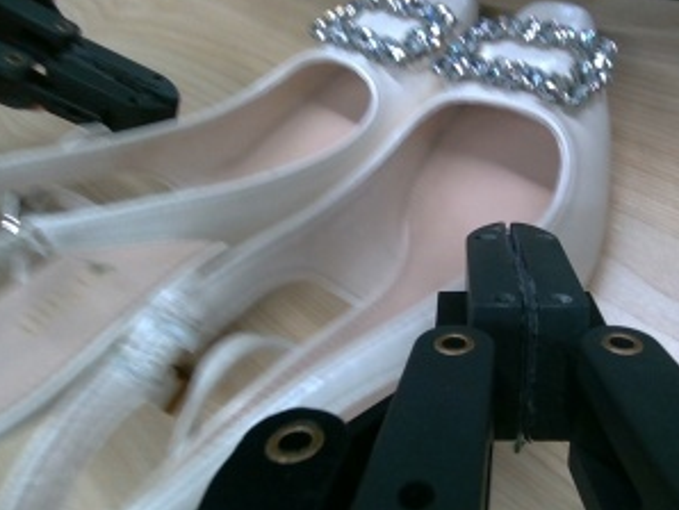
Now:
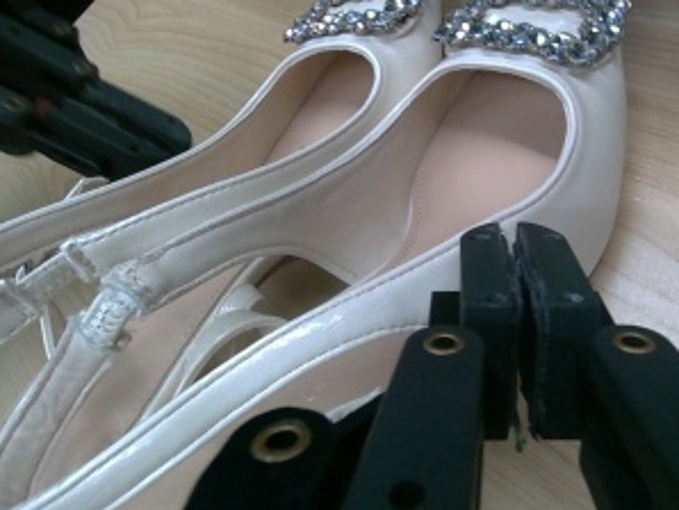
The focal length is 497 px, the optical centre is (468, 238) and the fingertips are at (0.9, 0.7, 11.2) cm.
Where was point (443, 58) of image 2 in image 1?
[441, 88]
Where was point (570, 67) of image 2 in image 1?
[563, 105]
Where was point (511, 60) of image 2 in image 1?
[509, 96]
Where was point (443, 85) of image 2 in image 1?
[440, 114]
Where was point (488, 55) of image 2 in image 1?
[487, 90]
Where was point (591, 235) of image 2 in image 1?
[577, 261]
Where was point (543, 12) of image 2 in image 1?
[535, 50]
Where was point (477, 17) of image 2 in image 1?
[473, 51]
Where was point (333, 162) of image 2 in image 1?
[341, 189]
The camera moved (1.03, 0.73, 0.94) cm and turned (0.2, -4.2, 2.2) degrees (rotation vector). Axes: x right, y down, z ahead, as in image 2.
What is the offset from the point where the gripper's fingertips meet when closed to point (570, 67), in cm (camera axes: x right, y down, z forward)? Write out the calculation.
In image 1: (563, 105)
Lens distortion: small
Without the rotation = (563, 105) rotated by (-0.2, 4.2, -2.2) degrees = (596, 100)
Disparity in y = 100 - 67 = 33 px
Pixels from centre = 100 - 238 = -138 px
Depth = (focal length * move down - pixels from centre * move ahead) / disparity = (497 * 0.73 - (-138) * 0.94) / 33 = (362.81 - (-129.72)) / 33 = 492.53 / 33 = 14.9 cm
Right of the camera = (x - centre x) * depth / focal length = (570 - 468) * 14.9 / 497 = 3.1 cm
Down from the camera = (y - centre y) * depth / focal length = (67 - 238) * 14.9 / 497 = -5.1 cm
From the fingertips = (right, down, depth) - fingertips = (3.1, -5.1, 14.9) - (0.9, 0.7, 11.2) = (2.2, -5.8, 3.7) cm
Between the fingers? no
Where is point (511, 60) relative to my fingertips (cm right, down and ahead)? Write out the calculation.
In image 1: (509, 96)
Lens distortion: small
Without the rotation = (509, 96) rotated by (-0.2, 4.2, -2.2) degrees = (540, 95)
Disparity in y = 95 - 60 = 35 px
Pixels from centre = 95 - 238 = -143 px
Depth = (focal length * move down - pixels from centre * move ahead) / disparity = (497 * 0.73 - (-143) * 0.94) / 35 = (362.81 - (-134.42)) / 35 = 497.23 / 35 = 14.2 cm
Right of the camera = (x - centre x) * depth / focal length = (511 - 468) * 14.2 / 497 = 1.2 cm
Down from the camera = (y - centre y) * depth / focal length = (60 - 238) * 14.2 / 497 = -5.1 cm
From the fingertips = (right, down, depth) - fingertips = (1.2, -5.1, 14.2) - (0.9, 0.7, 11.2) = (0.3, -5.8, 3.0) cm
Between the fingers? no
